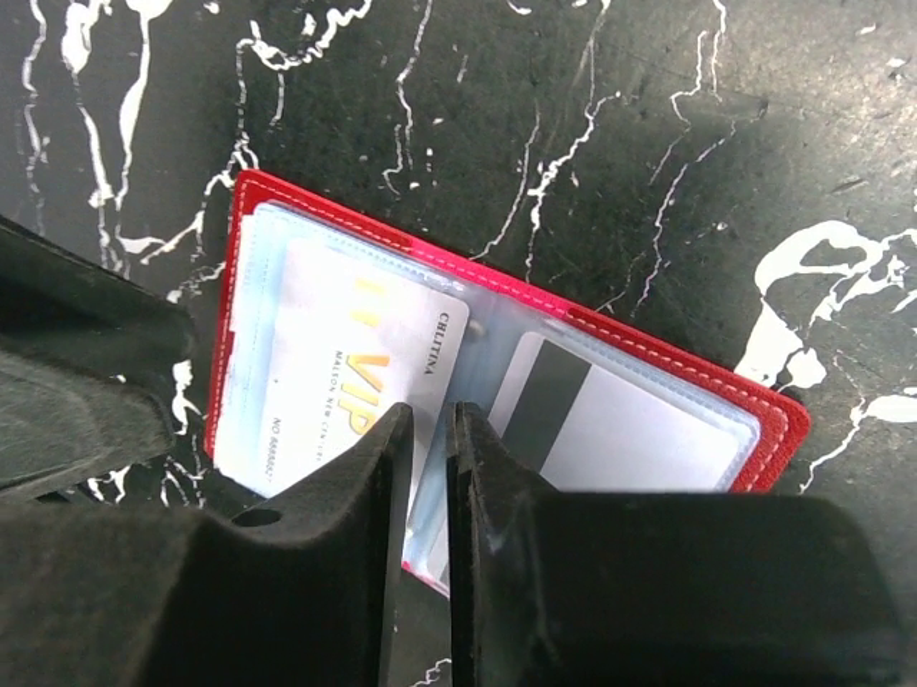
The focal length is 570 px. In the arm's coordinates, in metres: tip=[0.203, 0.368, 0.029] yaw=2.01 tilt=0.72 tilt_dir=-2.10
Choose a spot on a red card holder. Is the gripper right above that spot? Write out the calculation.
Red card holder: at (784, 421)
Spot straight below the gripper: (433, 408)
Gap right in the image: about 0.083 m
Gap up in the image: about 0.009 m, after correcting for the viewing angle (in raw pixels, the point is below the landing spot)
Image right, in the arm's axes = (cos(yaw), sin(yaw)) = (cos(2.01), sin(2.01)) = (-0.425, 0.905)
Image up, in the arm's axes = (-sin(yaw), cos(yaw)) = (-0.905, -0.425)
Move = gap right * image right + gap up * image up = 0.083 * (-0.425, 0.905) + 0.009 * (-0.905, -0.425) = (-0.043, 0.071) m
Goal = tip + move = (0.203, 0.368) + (-0.043, 0.071) = (0.160, 0.439) m
Distance to move = sqrt((-0.043)^2 + 0.071^2) = 0.083 m
Lined up (within 0.02 m)? 0.083 >= 0.02, so no
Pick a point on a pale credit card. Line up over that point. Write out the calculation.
Pale credit card: at (367, 339)
Spot straight below the gripper: (433, 408)
Gap right in the image: about -0.020 m
Gap up in the image: about 0.017 m
Image right, in the arm's axes = (cos(yaw), sin(yaw)) = (cos(2.01), sin(2.01)) = (-0.425, 0.905)
Image up, in the arm's axes = (-sin(yaw), cos(yaw)) = (-0.905, -0.425)
Move = gap right * image right + gap up * image up = -0.020 * (-0.425, 0.905) + 0.017 * (-0.905, -0.425) = (-0.007, -0.025) m
Goal = tip + move = (0.203, 0.368) + (-0.007, -0.025) = (0.196, 0.343) m
Distance to move = sqrt((-0.007)^2 + (-0.025)^2) = 0.026 m
Already lined up (within 0.02 m)? 0.026 >= 0.02, so no
